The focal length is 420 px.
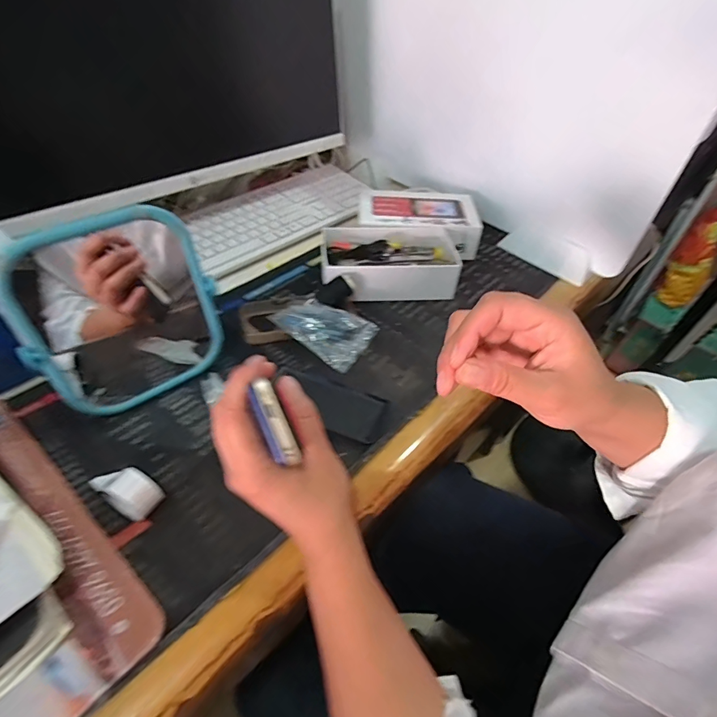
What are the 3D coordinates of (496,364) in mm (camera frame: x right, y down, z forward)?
(83, 4, 252)

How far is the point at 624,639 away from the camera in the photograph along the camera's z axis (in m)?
0.250

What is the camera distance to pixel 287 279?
58.0 centimetres

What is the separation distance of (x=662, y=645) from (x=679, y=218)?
1.471m

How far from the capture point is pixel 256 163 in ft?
1.931

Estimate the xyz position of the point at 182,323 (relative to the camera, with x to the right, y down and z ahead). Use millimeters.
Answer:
(-231, -46, 554)

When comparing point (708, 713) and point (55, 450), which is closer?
point (708, 713)

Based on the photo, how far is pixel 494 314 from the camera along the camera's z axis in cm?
24.7

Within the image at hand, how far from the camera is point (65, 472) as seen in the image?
36.1 cm

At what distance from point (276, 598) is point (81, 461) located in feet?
0.689

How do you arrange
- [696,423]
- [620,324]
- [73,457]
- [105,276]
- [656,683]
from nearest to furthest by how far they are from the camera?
[656,683] → [696,423] → [73,457] → [105,276] → [620,324]

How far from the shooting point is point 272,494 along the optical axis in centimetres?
27.0

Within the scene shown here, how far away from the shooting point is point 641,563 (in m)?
0.274

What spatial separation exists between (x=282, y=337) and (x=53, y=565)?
27.5cm

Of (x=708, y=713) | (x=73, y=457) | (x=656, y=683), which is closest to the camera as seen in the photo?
(x=708, y=713)

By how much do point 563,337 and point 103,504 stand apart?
0.362 metres

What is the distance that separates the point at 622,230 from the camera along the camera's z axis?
0.575 meters

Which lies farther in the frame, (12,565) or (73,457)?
(73,457)

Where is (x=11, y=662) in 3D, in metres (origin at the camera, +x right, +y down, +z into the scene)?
(-0.212, 0.185, 0.258)

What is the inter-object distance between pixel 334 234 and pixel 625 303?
134.3 centimetres

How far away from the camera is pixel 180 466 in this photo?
14.77 inches

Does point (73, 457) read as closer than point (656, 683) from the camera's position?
No
